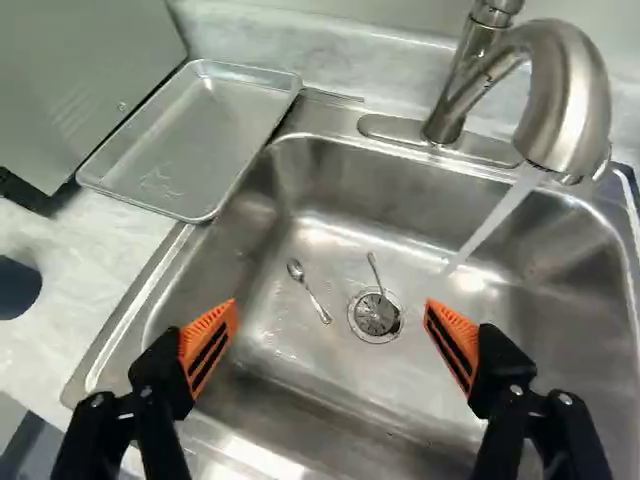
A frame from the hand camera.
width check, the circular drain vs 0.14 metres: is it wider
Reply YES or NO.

NO

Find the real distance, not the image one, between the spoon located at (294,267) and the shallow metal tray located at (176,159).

0.277 metres

